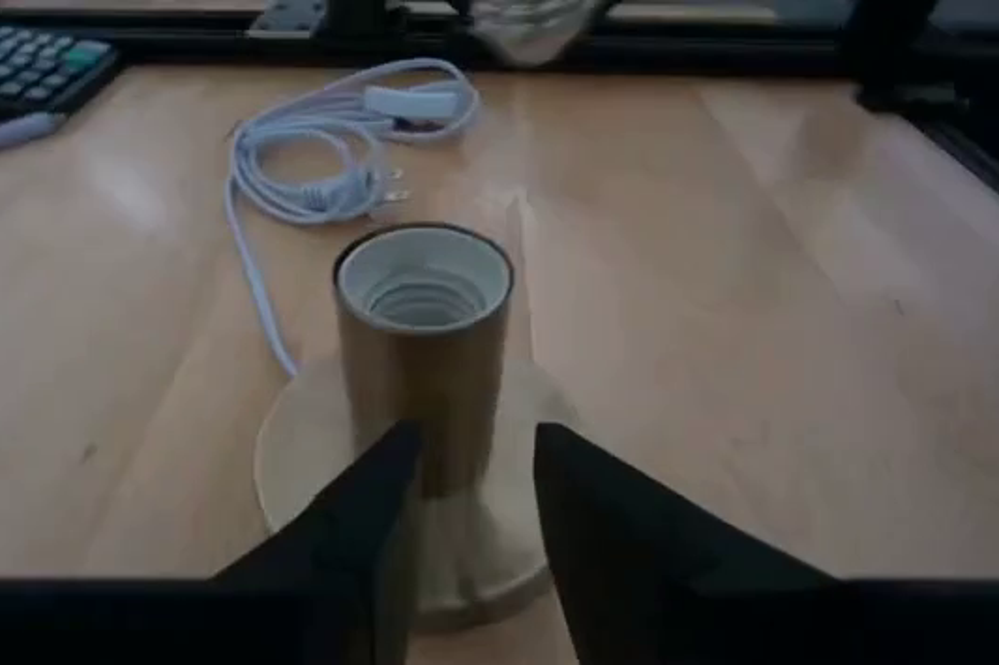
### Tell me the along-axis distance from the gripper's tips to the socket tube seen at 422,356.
10 millimetres

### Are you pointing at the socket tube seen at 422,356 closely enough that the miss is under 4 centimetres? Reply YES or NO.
YES

